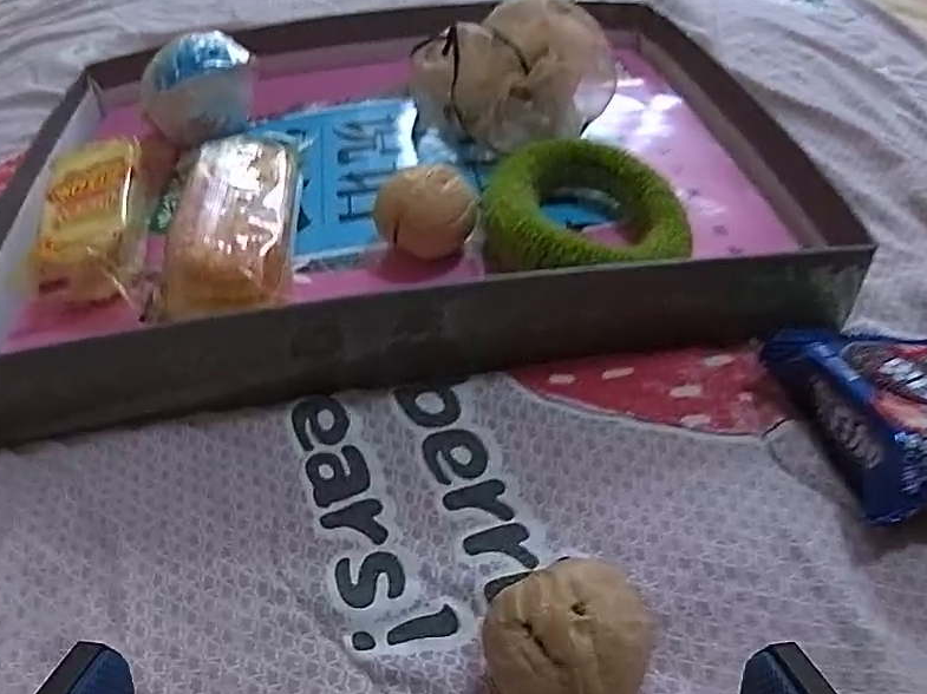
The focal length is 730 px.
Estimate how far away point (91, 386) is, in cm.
19.4
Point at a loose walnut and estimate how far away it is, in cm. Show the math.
Position in the image: (568, 639)
Opposite edges: (489, 682), (654, 620)
Apparent size = sqrt((654 - 489)^2 + (682 - 620)^2) = 176 px
Physical size: about 3.4 cm
Distance = focal length * physical size / apparent size = 730 * 3.4 / 176 = 14.1 cm
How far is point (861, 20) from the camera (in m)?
0.423
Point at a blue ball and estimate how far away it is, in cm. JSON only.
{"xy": [198, 84], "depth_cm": 25.5}
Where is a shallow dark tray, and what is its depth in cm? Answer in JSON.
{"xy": [409, 338], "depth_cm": 19.9}
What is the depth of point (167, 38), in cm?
38.4
